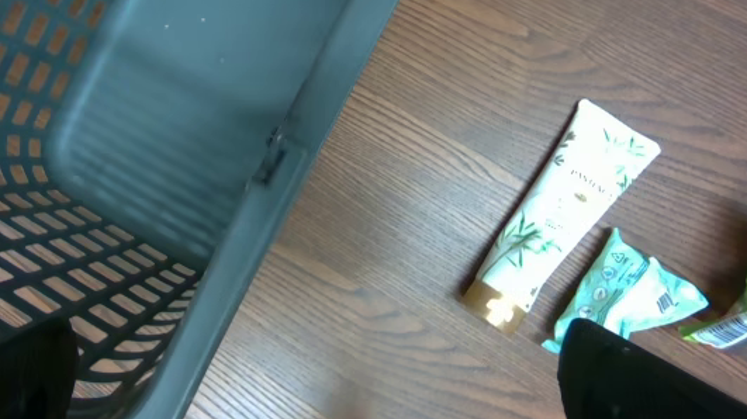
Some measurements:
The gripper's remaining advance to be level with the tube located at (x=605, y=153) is 29.2 centimeters.
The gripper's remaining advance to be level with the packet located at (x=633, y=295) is 21.9 centimeters.
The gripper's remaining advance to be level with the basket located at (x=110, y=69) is 39.6 centimeters.
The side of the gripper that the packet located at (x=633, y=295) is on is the right.
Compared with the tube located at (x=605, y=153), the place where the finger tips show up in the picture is lower.
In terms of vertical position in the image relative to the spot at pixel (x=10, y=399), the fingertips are further up.
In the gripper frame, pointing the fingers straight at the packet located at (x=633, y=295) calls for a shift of 26.1 centimeters right and 17.1 centimeters down.
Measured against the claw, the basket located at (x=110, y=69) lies left.
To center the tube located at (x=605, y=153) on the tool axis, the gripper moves 25.3 centimeters right and 7.7 centimeters down.
